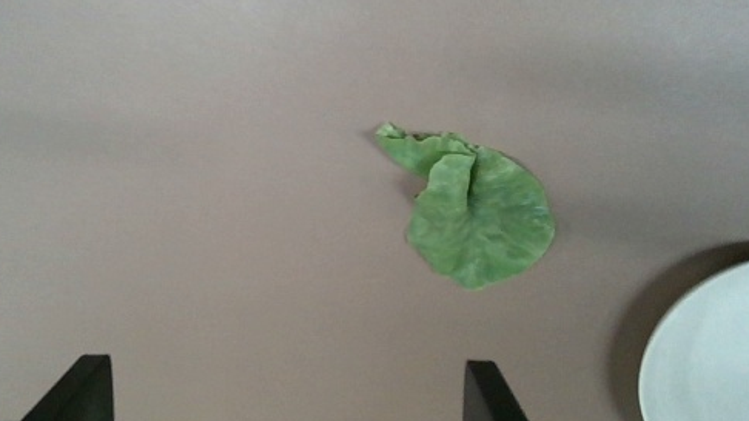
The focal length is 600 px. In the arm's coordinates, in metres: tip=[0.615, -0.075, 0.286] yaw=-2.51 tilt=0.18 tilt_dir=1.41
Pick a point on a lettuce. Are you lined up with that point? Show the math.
Lettuce: at (475, 212)
Spot straight below the gripper: (363, 162)
Offset right in the image ≈ 0.083 m
Offset up in the image ≈ -0.035 m
Image right, in the arm's axes = (cos(yaw), sin(yaw)) = (cos(-2.51), sin(-2.51)) = (-0.807, -0.590)
Image up, in the arm's axes = (-sin(yaw), cos(yaw)) = (0.590, -0.807)
Move = offset right × image right + offset up × image up = 0.083 × (-0.807, -0.590) + (-0.035) × (0.590, -0.807) = (-0.088, -0.021) m
New position = tip + move = (0.615, -0.075) + (-0.088, -0.021) = (0.527, -0.096) m
Length of the move = √((-0.088)² + (-0.021)²) = 0.090 m
Lined up (within 0.02 m)? 0.090 ≥ 0.02, so no
